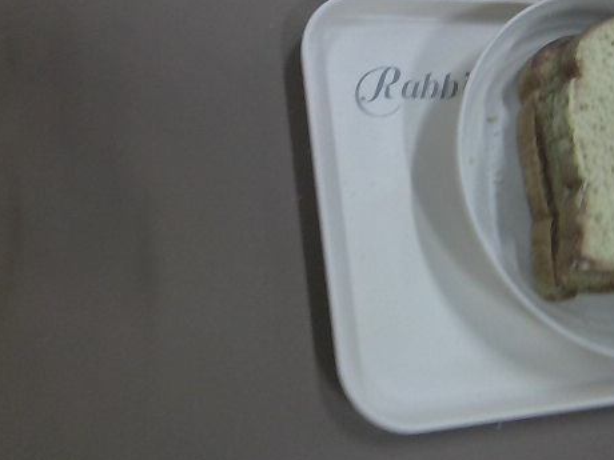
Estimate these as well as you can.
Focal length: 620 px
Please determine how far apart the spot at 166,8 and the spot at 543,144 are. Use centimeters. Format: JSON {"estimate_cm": 20.0}
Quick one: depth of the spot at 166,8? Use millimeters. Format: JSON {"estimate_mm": 300}
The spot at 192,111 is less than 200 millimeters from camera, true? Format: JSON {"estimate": false}
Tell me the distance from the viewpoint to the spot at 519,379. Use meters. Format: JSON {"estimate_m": 0.318}
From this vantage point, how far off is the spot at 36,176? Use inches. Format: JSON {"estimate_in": 10.8}
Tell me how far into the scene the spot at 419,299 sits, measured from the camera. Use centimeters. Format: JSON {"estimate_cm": 31.1}
